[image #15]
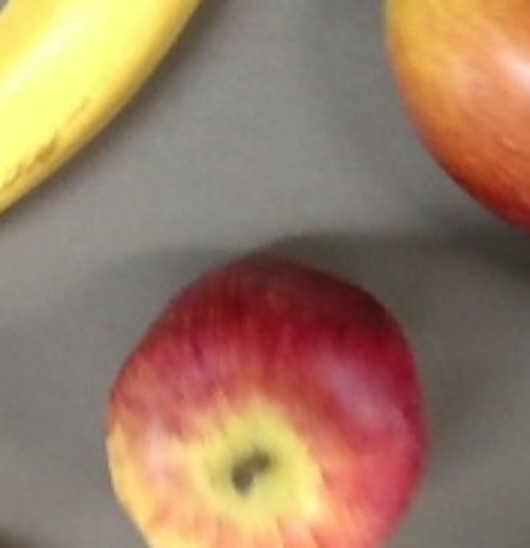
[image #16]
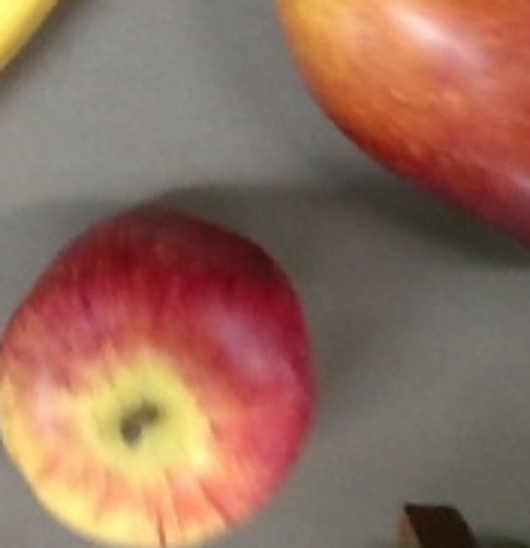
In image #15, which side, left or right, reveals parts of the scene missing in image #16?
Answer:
Left
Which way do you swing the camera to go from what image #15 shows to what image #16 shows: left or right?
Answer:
Right
